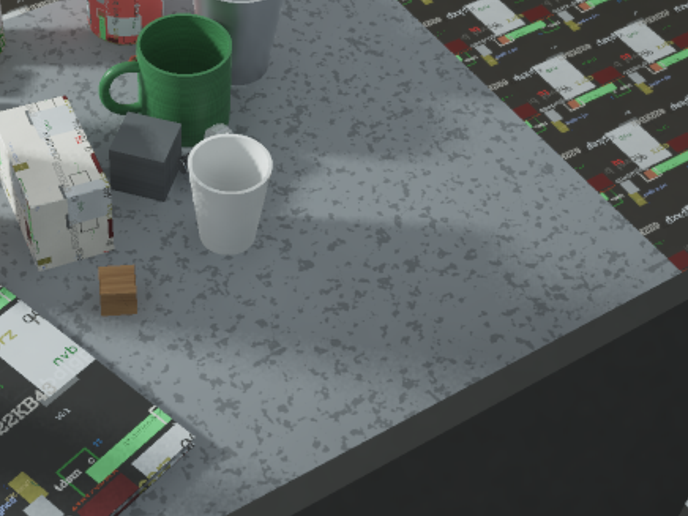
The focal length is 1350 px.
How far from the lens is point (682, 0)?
266.6cm

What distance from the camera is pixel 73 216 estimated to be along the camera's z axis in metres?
1.081

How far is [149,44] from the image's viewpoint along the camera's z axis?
1.209 meters

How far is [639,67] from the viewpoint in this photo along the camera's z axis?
252.7 centimetres

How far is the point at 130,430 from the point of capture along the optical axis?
3.307ft

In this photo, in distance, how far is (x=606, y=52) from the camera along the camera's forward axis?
2.545m
